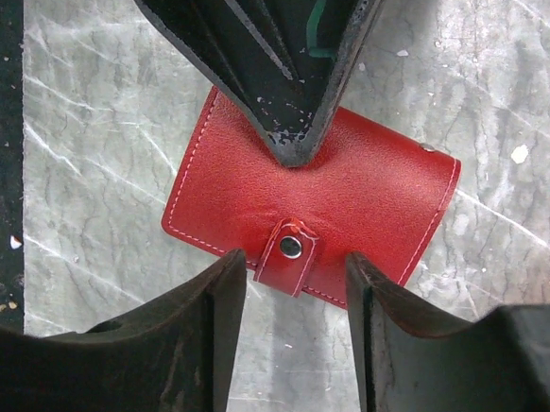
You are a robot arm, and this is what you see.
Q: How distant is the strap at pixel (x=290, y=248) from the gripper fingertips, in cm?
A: The strap at pixel (x=290, y=248) is 0.6 centimetres away.
